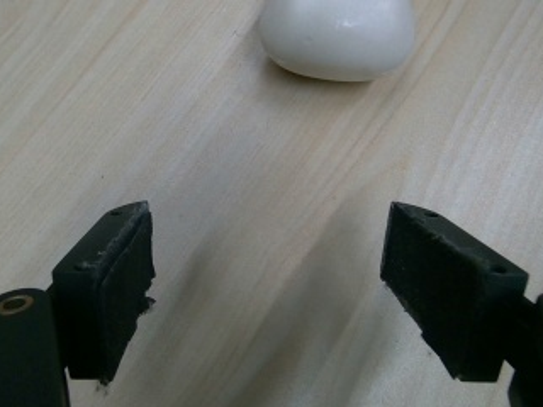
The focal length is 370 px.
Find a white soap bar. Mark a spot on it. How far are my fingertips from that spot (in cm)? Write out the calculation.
Where the fingertips would meet: at (267, 228), depth: about 11.4 cm
White soap bar: at (336, 39), depth: about 11.6 cm
Forward = object depth - fingertip depth = 11.6 - 11.4 = 0.2 cm
Right of the fingertips: about 2.2 cm
Down from the fingertips: about -5.9 cm
Straight-line distance = sqrt(forward^2 + right^2 + down^2) = sqrt(0.2^2 + 2.2^2 + (-5.9)^2) = 6.3 cm
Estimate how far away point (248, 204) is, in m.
0.13
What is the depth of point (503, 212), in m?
0.13
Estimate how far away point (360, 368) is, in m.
0.12
